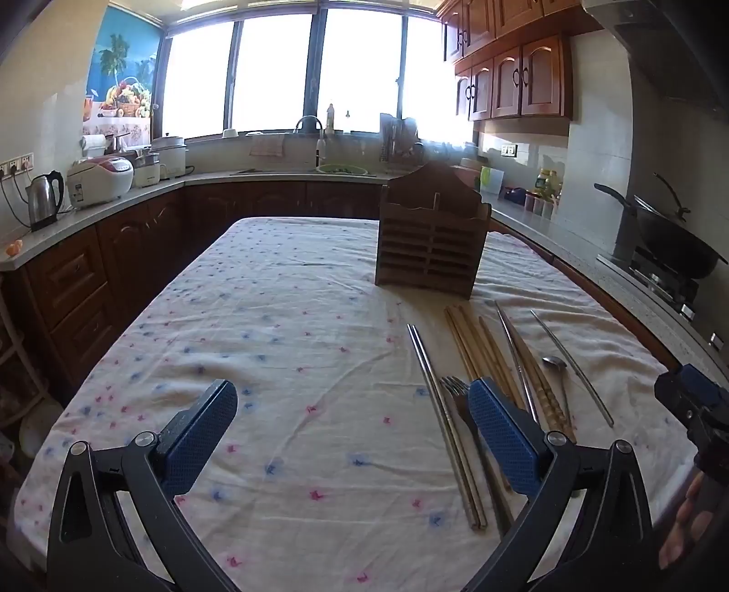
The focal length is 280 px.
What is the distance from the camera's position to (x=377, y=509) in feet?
0.44

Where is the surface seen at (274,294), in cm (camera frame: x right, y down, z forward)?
(-9.8, -0.6, 34.9)

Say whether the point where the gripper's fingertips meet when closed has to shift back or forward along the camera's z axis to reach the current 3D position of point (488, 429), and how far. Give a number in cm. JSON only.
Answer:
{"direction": "back", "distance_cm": 4.4}

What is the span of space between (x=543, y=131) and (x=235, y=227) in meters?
1.56

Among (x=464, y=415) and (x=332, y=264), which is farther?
(x=332, y=264)

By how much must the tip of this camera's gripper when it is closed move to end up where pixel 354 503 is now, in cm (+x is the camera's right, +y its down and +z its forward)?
(0.2, 8.9, 0.7)

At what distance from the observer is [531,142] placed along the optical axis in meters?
1.23

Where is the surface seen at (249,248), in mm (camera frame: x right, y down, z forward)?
(-188, -93, 495)

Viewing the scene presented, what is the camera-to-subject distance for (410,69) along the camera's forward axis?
1.61 meters

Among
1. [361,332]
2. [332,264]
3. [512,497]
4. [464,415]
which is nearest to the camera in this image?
[512,497]

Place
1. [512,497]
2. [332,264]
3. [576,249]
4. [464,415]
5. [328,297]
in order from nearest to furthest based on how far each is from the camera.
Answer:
1. [512,497]
2. [464,415]
3. [328,297]
4. [332,264]
5. [576,249]

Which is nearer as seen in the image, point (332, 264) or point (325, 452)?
point (325, 452)

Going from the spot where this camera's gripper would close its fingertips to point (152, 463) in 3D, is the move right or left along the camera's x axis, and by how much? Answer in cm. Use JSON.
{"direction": "left", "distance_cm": 5.4}

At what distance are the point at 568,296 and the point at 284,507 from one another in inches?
21.65

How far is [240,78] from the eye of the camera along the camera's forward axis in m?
1.57

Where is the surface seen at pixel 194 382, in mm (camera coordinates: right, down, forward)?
(-134, 72, 208)

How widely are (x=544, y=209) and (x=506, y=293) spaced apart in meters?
0.92

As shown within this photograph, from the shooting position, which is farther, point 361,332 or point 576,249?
point 576,249

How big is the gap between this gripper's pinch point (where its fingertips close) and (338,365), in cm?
12.1

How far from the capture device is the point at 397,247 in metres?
0.37

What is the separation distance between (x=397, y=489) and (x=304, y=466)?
6.2cm

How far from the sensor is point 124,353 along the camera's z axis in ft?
0.72

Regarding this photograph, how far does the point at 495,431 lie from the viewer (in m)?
0.08

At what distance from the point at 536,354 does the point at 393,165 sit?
1687 mm

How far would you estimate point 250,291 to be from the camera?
351 millimetres

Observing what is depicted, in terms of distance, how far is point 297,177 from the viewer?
1.32m

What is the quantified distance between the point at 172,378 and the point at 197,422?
6.93 inches
